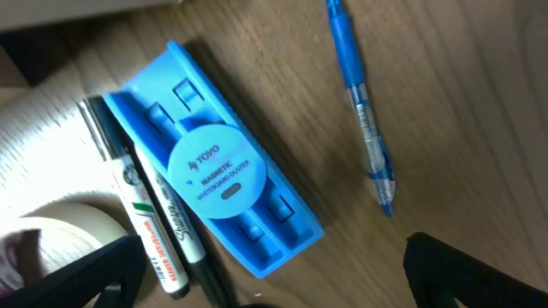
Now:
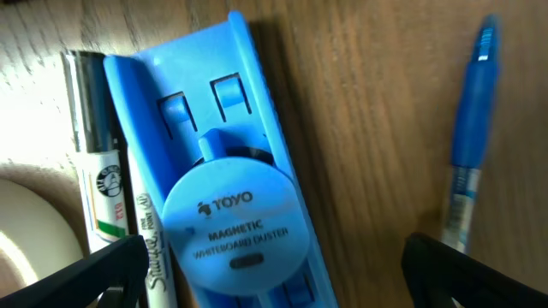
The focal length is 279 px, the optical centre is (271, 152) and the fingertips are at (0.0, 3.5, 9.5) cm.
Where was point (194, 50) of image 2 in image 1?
[155, 73]
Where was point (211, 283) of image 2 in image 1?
[213, 213]
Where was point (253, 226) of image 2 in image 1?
[226, 166]
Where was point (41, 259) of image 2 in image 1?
[103, 238]
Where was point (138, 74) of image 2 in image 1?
[126, 100]
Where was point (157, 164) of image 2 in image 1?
[156, 150]
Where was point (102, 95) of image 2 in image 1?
[108, 120]
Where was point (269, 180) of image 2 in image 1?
[225, 133]
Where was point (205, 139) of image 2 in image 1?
[179, 123]
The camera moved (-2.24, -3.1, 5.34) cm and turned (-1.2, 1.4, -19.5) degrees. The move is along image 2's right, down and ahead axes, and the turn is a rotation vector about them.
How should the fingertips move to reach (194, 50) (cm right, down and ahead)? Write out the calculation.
Same point in image 1: (155, 73)
Lens distortion: small
Corrected for the turn = (155, 73) rotated by (1.2, -1.4, 19.5) degrees = (181, 30)
Parallax in y = 30 - 50 = -20 px
Pixels from centre = 30 - 152 = -122 px
Depth = (focal length · move down - pixels from centre · move ahead) / parallax = (279 · (-3.1) - (-122) · 5.34) / (-20) = (-864.9 - (-651.48)) / (-20) = -213.42 / (-20) = 10.7 cm
Right of the camera = (x - centre x) · depth / focal length = (194 - 271) · 10.7 / 279 = -3.0 cm
Down from the camera = (y - centre y) · depth / focal length = (50 - 152) · 10.7 / 279 = -3.9 cm
From the fingertips = (right, down, depth) - fingertips = (-3.0, -3.9, 10.7) - (0.0, 3.5, 9.5) = (-3.0, -7.4, 1.2) cm
Between the fingers? no
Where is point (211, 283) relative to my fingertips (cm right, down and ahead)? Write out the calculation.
Same point in image 1: (213, 213)
Lens distortion: small
Corrected for the turn = (213, 213) rotated by (1.2, -1.4, 19.5) degrees = (190, 183)
Parallax in y = 183 - 283 = -100 px
Pixels from centre = 183 - 152 = 31 px
Depth = (focal length · move down - pixels from centre · move ahead) / parallax = (279 · (-3.1) - 31 · 5.34) / (-100) = (-864.9 - 165.54) / (-100) = -1030.44 / (-100) = 10.3 cm
Right of the camera = (x - centre x) · depth / focal length = (211 - 271) · 10.3 / 279 = -2.2 cm
Down from the camera = (y - centre y) · depth / focal length = (283 - 152) · 10.3 / 279 = 4.8 cm
From the fingertips = (right, down, depth) - fingertips = (-2.2, 4.8, 10.3) - (0.0, 3.5, 9.5) = (-2.2, 1.3, 0.8) cm
Between the fingers? maybe
